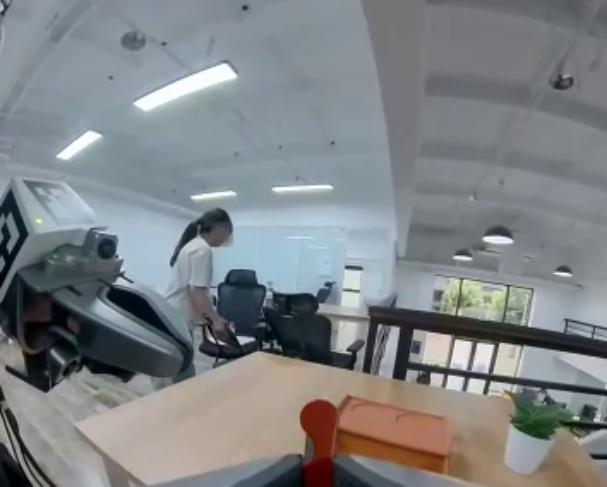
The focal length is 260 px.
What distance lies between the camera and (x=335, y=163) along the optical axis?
526.2 centimetres

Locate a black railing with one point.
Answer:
(570, 369)

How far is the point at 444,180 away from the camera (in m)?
4.727

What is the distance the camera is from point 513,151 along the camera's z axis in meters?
3.543

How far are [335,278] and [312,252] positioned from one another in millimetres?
768

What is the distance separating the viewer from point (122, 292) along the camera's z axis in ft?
0.651

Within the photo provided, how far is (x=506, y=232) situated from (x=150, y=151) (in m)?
6.613

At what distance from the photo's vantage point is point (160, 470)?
293 millimetres

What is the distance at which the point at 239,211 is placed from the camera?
269.57 inches

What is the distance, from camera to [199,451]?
0.366m

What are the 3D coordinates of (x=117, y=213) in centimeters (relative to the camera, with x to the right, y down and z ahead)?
(-395.1, -85.5, 512.0)

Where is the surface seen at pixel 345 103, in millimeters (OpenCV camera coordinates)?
(580, -2069, 3793)

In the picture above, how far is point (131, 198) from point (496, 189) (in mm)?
7544

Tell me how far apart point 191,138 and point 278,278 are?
3333 millimetres

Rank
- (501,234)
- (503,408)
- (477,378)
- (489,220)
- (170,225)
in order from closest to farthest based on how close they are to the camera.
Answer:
(503,408)
(477,378)
(501,234)
(489,220)
(170,225)

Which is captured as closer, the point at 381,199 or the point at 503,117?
the point at 503,117

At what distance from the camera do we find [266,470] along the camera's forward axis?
0.071 metres

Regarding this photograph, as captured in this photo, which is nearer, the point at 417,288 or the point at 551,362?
the point at 551,362
